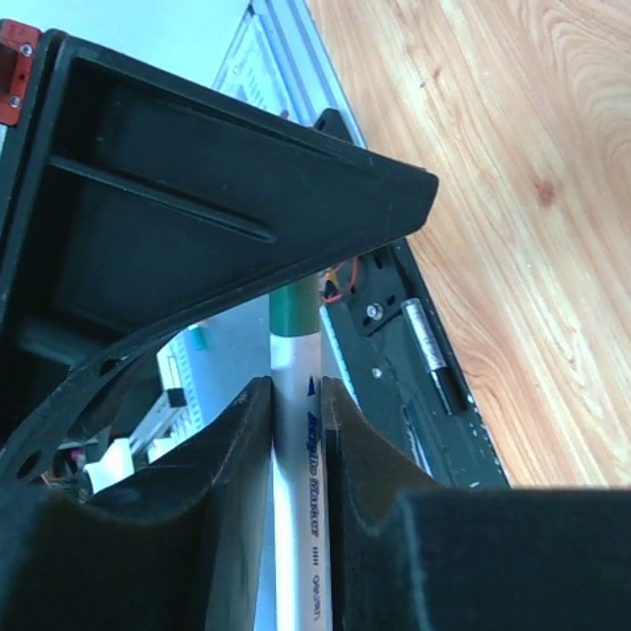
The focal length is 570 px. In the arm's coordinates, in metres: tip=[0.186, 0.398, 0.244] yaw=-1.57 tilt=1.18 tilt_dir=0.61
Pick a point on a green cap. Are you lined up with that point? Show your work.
Green cap: pixel (292, 309)
Going straight down, the gripper lands at: (298, 386)
Offset right in the image ~ 0.016 m
Offset up in the image ~ 0.020 m
Image right, in the arm's axes = (cos(yaw), sin(yaw)) = (cos(-1.57), sin(-1.57)) = (0.001, -1.000)
Image up, in the arm's axes = (-sin(yaw), cos(yaw)) = (1.000, 0.001)
Move = offset right * image right + offset up * image up = 0.016 * (0.001, -1.000) + 0.020 * (1.000, 0.001) = (0.020, -0.016) m
Goal = tip + move = (0.186, 0.398) + (0.020, -0.016) = (0.206, 0.382) m
Length of the move = sqrt(0.020**2 + (-0.016)**2) = 0.026 m
Lined up (within 0.02 m)? 0.026 >= 0.02, so no
